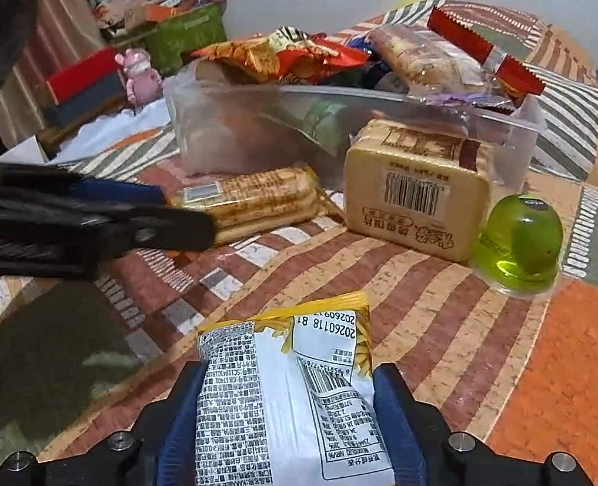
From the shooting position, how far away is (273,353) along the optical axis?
0.11m

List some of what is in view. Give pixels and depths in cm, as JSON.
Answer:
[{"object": "pink toy", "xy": [140, 70], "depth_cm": 97.3}, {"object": "cracker pack", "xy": [251, 202], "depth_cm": 19.7}, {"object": "yellow-and-white snack packet", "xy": [287, 423], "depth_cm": 9.1}]

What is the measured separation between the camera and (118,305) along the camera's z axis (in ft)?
0.54

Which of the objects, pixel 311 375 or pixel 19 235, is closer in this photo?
pixel 19 235

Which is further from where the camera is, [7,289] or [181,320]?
[7,289]

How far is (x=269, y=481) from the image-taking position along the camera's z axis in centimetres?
8.1

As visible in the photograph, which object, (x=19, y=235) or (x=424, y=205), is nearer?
(x=19, y=235)

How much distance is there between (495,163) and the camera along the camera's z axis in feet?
0.56

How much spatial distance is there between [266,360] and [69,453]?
91 millimetres

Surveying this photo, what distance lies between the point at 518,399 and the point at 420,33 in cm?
20.8

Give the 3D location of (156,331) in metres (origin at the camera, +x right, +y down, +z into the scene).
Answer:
(-0.064, 0.039, 0.151)

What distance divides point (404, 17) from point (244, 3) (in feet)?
4.43

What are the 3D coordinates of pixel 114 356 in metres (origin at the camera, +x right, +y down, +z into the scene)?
(-0.081, 0.048, 0.140)

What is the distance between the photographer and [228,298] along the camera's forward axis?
16.2 cm

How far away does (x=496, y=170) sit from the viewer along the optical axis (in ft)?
0.57

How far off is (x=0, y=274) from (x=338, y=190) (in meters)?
0.20

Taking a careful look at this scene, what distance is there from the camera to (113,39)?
1.40 m

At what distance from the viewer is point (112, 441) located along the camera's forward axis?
0.222 ft
